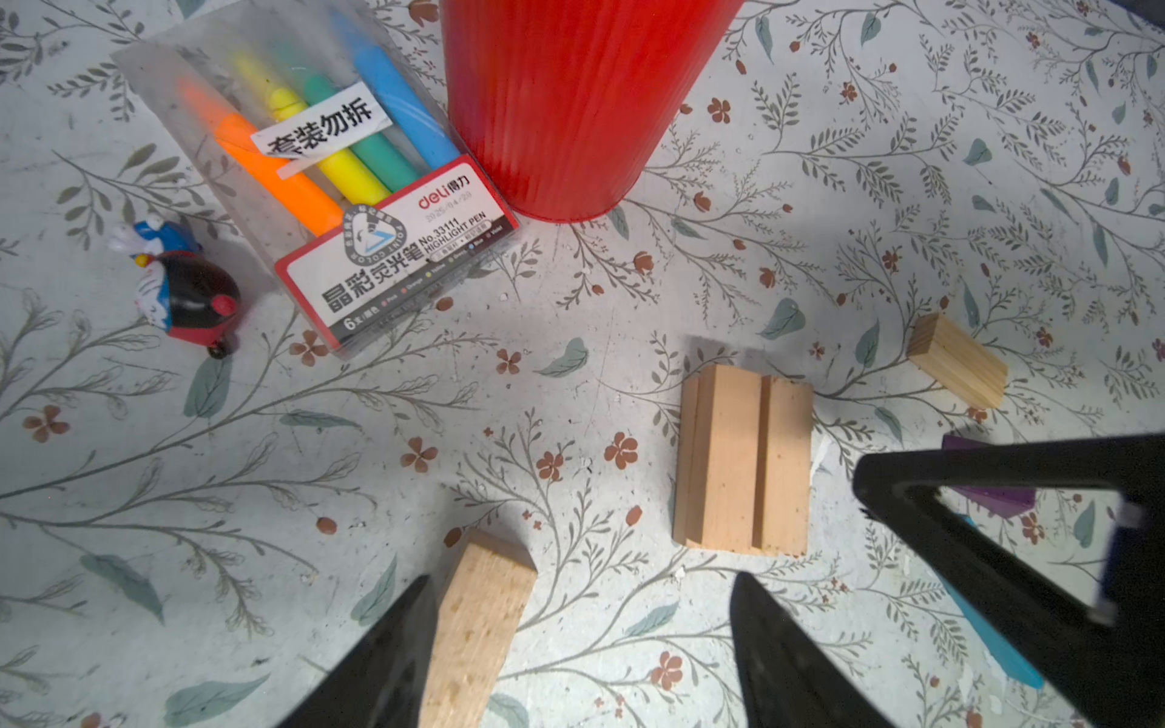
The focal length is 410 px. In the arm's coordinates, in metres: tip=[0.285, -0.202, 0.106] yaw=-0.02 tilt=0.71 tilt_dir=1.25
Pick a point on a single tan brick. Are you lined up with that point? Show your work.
Single tan brick: at (480, 630)
Spot straight below the gripper: (527, 530)
Offset right in the image ≈ -0.020 m
Offset up in the image ≈ -0.026 m
Image right, in the arm's axes = (cos(yaw), sin(yaw)) = (cos(-0.02), sin(-0.02)) = (1.000, -0.020)
Image up, in the arm's axes = (-sin(yaw), cos(yaw)) = (0.020, 1.000)
Move = offset right · image right + offset up · image up = -0.020 · (1.000, -0.020) + (-0.026) · (0.020, 1.000) = (-0.021, -0.026) m
Goal = tip + move = (0.285, -0.202) + (-0.021, -0.026) = (0.264, -0.228) m
Length of the move = √((-0.021)² + (-0.026)²) = 0.033 m
Lined up (within 0.02 m)? 0.033 ≥ 0.02, so no
